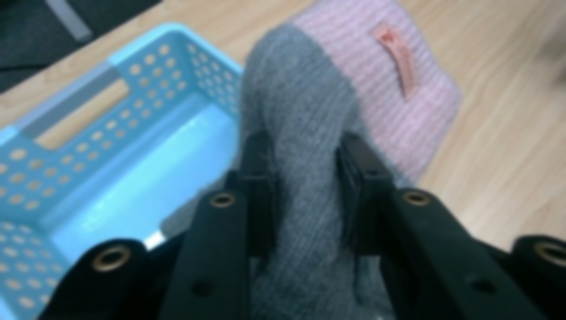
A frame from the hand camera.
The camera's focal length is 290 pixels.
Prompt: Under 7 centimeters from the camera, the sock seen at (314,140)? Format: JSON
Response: {"estimate": false}

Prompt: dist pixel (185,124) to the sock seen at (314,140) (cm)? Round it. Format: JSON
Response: {"estimate_cm": 24}

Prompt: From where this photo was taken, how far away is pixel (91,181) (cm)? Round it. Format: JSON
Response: {"estimate_cm": 27}

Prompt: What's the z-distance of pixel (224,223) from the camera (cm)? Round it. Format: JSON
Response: {"estimate_cm": 7}

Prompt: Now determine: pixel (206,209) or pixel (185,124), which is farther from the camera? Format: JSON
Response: {"estimate": "pixel (185,124)"}

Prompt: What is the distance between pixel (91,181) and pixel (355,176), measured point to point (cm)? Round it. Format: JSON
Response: {"estimate_cm": 28}

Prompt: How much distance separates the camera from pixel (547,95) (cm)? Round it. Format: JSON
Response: {"estimate_cm": 33}

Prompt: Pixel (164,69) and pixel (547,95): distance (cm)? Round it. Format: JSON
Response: {"estimate_cm": 42}

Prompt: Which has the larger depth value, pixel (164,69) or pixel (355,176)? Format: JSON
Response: {"estimate": "pixel (164,69)"}

